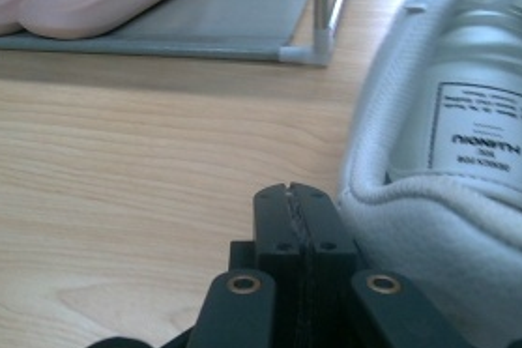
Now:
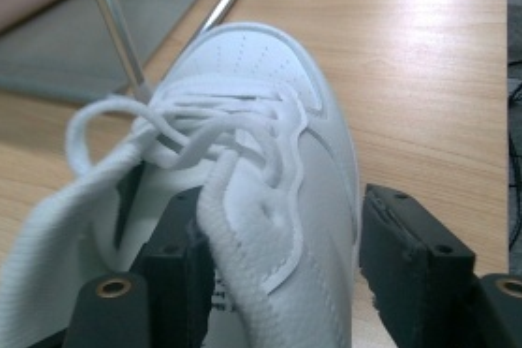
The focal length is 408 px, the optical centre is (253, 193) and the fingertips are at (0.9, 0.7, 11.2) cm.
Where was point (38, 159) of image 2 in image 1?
[229, 102]
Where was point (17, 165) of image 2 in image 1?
[210, 107]
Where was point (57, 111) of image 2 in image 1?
[224, 66]
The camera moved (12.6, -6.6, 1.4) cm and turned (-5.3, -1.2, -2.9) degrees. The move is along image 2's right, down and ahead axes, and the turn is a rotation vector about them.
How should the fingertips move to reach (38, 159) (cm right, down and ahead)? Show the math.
Match in image 1: (229, 102)
Lens distortion: small
Without the rotation = (229, 102) rotated by (5.3, 1.2, 2.9) degrees = (243, 61)
Shift in x = 243 − 38 = 205 px
Pixels from centre = 243 − 253 = -10 px
Depth = (focal length × move right − pixels from centre × move ahead) ÷ shift = (408 × 12.6 − (-10) × 1.4) ÷ 205 = (5140.8 − (-14)) ÷ 205 = 5154.8 ÷ 205 = 25.1 cm
Right of the camera = (x − centre x) × depth ÷ focal length = (38 − 253) × 25.1 ÷ 408 = -13.2 cm
Down from the camera = (y − centre y) × depth ÷ focal length = (159 − 193) × 25.1 ÷ 408 = -2.1 cm
From the fingertips = (right, down, depth) − fingertips = (-13.2, -2.1, 25.1) − (0.9, 0.7, 11.2) = (-14.1, -2.8, 13.9) cm
Would the fingertips close on that exact spot? no
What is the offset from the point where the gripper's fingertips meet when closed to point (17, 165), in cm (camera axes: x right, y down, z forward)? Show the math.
Match in image 1: (210, 107)
Lens distortion: small
Without the rotation = (210, 107) rotated by (5.3, 1.2, 2.9) degrees = (223, 65)
Shift in x = 223 − 17 = 206 px
Pixels from centre = 223 − 253 = -30 px
Depth = (focal length × move right − pixels from centre × move ahead) ÷ shift = (408 × 12.6 − (-30) × 1.4) ÷ 206 = (5140.8 − (-42)) ÷ 206 = 5182.8 ÷ 206 = 25.2 cm
Right of the camera = (x − centre x) × depth ÷ focal length = (17 − 253) × 25.2 ÷ 408 = -14.6 cm
Down from the camera = (y − centre y) × depth ÷ focal length = (165 − 193) × 25.2 ÷ 408 = -1.7 cm
From the fingertips = (right, down, depth) − fingertips = (-14.6, -1.7, 25.2) − (0.9, 0.7, 11.2) = (-15.5, -2.4, 14.0) cm
Would the fingertips close on that exact spot? no
